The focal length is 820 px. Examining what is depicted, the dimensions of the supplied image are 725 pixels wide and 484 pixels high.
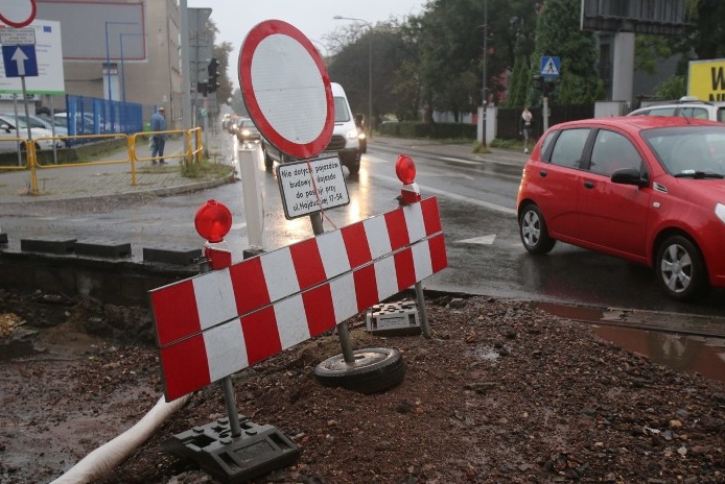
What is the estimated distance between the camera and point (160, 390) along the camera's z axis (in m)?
6.03

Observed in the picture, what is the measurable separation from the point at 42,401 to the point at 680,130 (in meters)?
6.44

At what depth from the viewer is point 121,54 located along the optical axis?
55056mm

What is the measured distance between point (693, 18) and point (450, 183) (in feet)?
83.6

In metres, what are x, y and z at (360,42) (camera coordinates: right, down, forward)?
(-0.13, -17.87, 73.81)

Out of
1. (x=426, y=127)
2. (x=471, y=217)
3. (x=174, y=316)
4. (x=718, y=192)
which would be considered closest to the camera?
(x=174, y=316)

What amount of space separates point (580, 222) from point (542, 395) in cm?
460

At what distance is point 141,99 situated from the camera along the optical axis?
205 ft

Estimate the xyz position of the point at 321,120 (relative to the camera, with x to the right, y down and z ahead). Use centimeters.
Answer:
(-24, -70, 477)

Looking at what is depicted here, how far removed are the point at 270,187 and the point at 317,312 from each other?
1498 cm

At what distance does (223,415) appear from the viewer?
4.77 m

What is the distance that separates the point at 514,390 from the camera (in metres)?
4.66

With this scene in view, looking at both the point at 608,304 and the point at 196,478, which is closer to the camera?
the point at 196,478

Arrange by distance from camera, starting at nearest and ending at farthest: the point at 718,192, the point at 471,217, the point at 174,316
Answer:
the point at 174,316
the point at 718,192
the point at 471,217

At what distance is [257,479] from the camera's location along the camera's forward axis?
374 centimetres

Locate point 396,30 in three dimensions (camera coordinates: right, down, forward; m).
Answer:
(3.06, -19.02, 74.25)

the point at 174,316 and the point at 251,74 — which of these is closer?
the point at 174,316

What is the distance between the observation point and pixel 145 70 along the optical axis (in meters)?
62.7

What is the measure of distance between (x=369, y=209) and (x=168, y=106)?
50053mm

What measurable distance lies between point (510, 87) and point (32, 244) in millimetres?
41586

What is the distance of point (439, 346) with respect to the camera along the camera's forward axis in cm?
546

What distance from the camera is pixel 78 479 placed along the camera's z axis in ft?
13.0

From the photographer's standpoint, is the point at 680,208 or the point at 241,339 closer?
the point at 241,339
